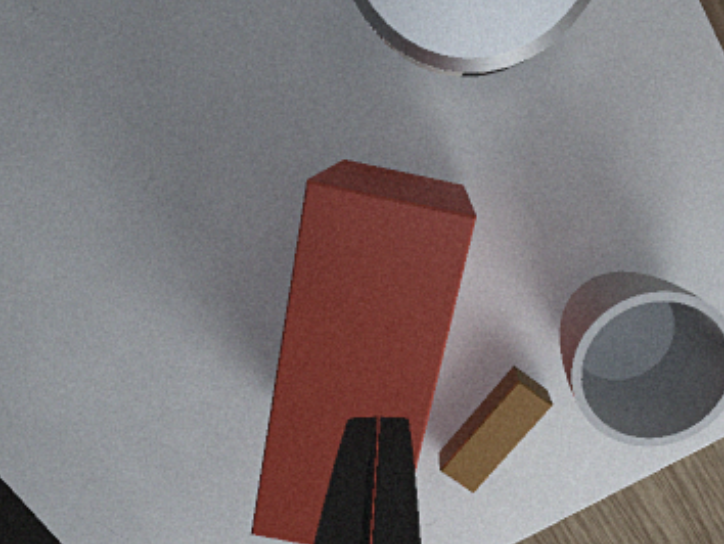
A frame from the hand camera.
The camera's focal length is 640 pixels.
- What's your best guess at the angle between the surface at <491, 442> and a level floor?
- 0°
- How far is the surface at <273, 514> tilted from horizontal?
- 0°
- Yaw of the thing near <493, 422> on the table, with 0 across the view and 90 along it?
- 54°
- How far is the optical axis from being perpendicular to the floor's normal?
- 75°
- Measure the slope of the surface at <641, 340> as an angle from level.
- 0°
